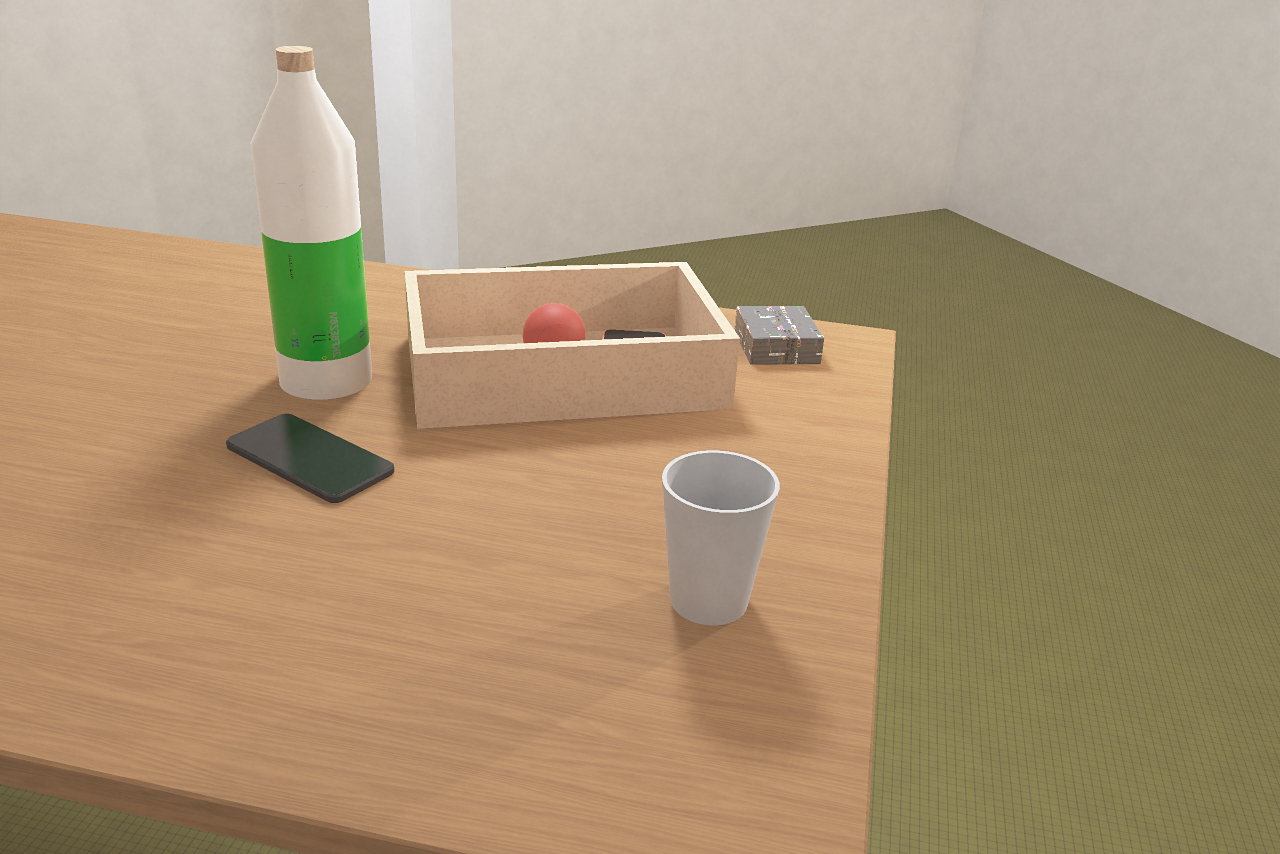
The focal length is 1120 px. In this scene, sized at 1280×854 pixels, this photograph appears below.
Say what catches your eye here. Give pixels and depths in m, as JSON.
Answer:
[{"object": "bottle", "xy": [311, 236], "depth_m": 0.980}, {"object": "phone", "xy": [310, 457], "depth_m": 0.949}]

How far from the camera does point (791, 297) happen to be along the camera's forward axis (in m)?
3.602

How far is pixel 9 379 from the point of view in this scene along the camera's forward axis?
3.482 ft

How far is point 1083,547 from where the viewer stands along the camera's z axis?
7.960 ft

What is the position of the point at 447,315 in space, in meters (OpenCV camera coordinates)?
(-0.202, -0.117, 1.172)

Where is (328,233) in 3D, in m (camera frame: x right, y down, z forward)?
(-0.274, -0.170, 0.985)

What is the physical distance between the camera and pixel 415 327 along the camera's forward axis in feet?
3.380

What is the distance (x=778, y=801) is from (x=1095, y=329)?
125.37 inches

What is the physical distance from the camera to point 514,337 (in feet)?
3.915

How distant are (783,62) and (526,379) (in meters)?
3.142

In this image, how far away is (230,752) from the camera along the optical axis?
26.23 inches

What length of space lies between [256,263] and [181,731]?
31.24 inches

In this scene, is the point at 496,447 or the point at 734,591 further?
the point at 496,447

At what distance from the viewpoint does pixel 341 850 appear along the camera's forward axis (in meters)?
0.630

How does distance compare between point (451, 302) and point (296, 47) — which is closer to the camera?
point (296, 47)

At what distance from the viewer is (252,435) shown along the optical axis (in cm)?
97.6

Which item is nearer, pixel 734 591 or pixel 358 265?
pixel 734 591

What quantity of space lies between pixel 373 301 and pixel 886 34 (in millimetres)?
3235
